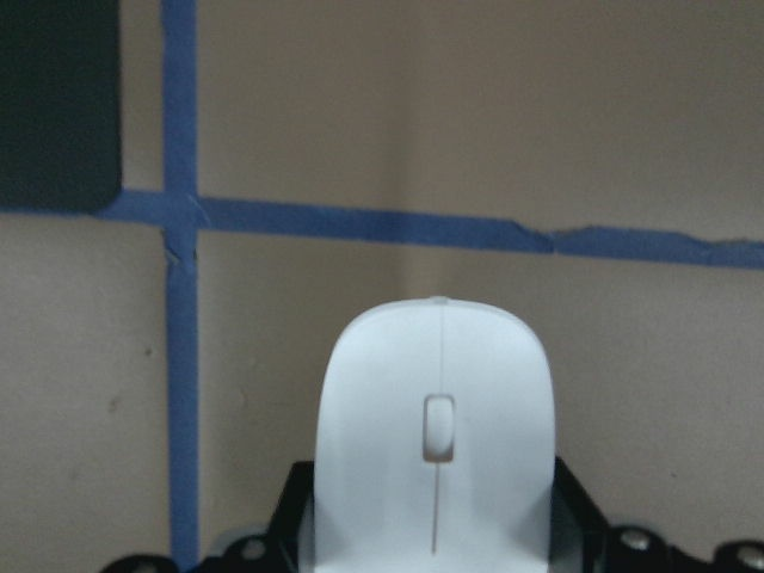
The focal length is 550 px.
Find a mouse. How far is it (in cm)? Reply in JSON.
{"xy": [433, 480], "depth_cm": 13.1}
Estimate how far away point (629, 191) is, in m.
0.172
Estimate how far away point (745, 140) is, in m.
0.170
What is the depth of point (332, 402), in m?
0.132
